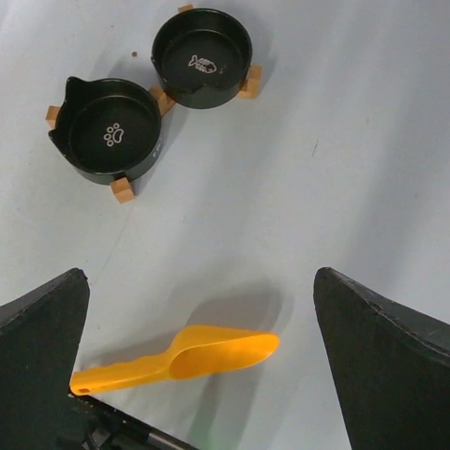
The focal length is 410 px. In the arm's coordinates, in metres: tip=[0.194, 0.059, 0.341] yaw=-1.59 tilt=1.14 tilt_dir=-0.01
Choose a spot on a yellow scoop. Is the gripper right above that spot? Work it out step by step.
Yellow scoop: pixel (210, 349)
Where the gripper would land: (212, 313)
Offset right in the image ≈ -0.002 m
Offset up in the image ≈ -0.039 m
Image right, in the arm's axes = (cos(yaw), sin(yaw)) = (cos(-1.59), sin(-1.59)) = (-0.019, -1.000)
Image up, in the arm's axes = (-sin(yaw), cos(yaw)) = (1.000, -0.019)
Move = offset right × image right + offset up × image up = -0.002 × (-0.019, -1.000) + (-0.039) × (1.000, -0.019) = (-0.039, 0.003) m
New position = tip + move = (0.194, 0.059) + (-0.039, 0.003) = (0.155, 0.062) m
Distance to move = √((-0.039)² + 0.003²) = 0.039 m
Lined up (within 0.02 m)? 0.039 ≥ 0.02, so no
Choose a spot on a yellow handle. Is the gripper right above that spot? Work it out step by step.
Yellow handle: pixel (132, 374)
Where the gripper would land: (212, 313)
Offset right in the image ≈ -0.086 m
Offset up in the image ≈ -0.065 m
Image right, in the arm's axes = (cos(yaw), sin(yaw)) = (cos(-1.59), sin(-1.59)) = (-0.019, -1.000)
Image up, in the arm's axes = (-sin(yaw), cos(yaw)) = (1.000, -0.019)
Move = offset right × image right + offset up × image up = -0.086 × (-0.019, -1.000) + (-0.065) × (1.000, -0.019) = (-0.063, 0.087) m
New position = tip + move = (0.194, 0.059) + (-0.063, 0.087) = (0.131, 0.146) m
Distance to move = √((-0.063)² + 0.087²) = 0.107 m
Lined up (within 0.02 m)? 0.107 ≥ 0.02, so no
